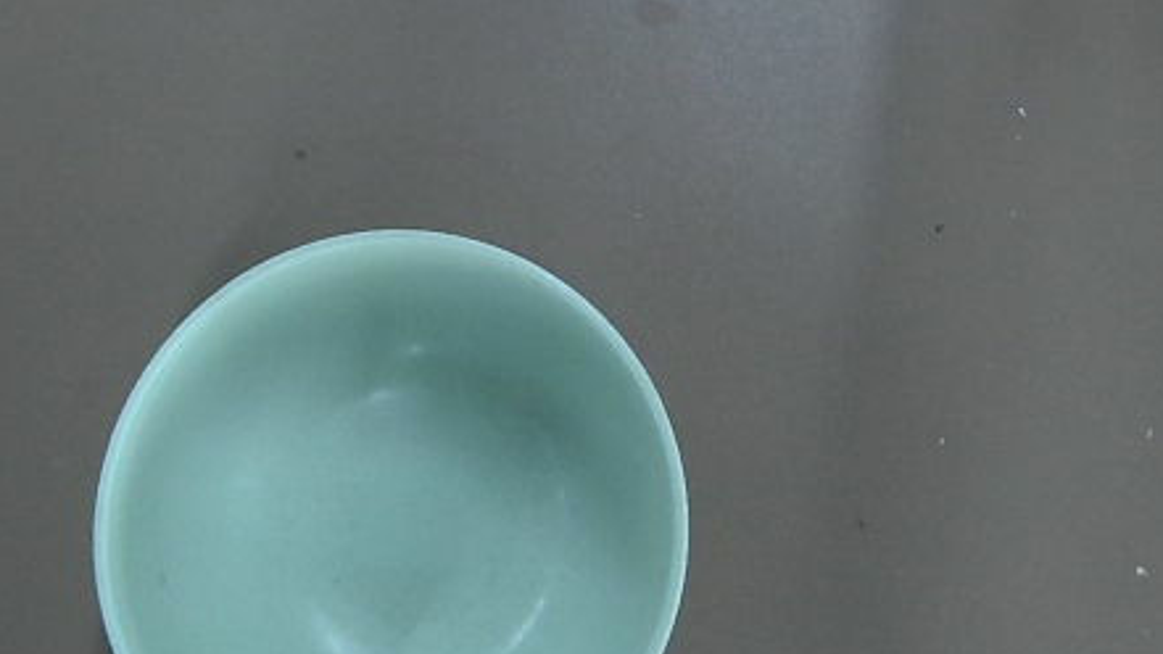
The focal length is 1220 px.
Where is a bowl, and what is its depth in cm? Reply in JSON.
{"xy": [391, 507], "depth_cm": 32.7}
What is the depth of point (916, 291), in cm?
34.4
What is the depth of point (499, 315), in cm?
30.6
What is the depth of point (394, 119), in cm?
35.5
